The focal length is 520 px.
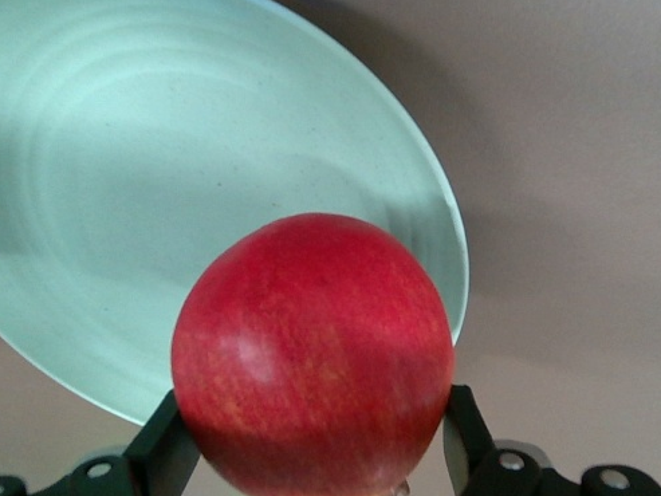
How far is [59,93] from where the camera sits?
0.196 meters

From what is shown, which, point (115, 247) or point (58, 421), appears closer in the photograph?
point (115, 247)

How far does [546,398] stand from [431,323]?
0.147 meters

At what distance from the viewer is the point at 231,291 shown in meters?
0.120

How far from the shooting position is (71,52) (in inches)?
7.25

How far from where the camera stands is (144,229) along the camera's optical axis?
22.4 cm

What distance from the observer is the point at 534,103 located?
0.168 meters

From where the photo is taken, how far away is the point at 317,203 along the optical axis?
199 mm

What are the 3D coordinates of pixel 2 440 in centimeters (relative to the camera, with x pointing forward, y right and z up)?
(36.1, -22.0, -12.9)

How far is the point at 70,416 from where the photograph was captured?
12.89 inches

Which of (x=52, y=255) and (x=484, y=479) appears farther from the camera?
(x=52, y=255)

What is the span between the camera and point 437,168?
167 mm

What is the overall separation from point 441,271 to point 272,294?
0.089 m

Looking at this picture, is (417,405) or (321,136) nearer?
(417,405)

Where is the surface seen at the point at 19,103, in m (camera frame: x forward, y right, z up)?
(0.200, -0.118, 0.055)

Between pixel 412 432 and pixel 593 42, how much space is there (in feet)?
0.420

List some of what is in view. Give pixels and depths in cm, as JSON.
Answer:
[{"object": "plate", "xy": [86, 203], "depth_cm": 22.3}, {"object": "fruit", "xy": [314, 355], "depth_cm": 11.2}]

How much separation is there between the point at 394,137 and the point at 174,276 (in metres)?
0.122
